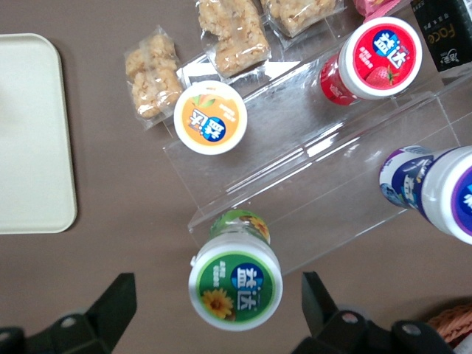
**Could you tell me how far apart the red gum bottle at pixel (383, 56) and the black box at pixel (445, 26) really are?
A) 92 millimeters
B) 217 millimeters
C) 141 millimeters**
A

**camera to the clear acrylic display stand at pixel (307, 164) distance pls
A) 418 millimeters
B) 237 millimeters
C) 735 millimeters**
B

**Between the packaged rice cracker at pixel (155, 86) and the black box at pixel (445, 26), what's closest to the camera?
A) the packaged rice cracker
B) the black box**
B

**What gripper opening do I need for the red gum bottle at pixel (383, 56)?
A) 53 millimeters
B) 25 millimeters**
A

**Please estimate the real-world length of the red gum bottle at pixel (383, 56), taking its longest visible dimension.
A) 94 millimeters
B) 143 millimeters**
A

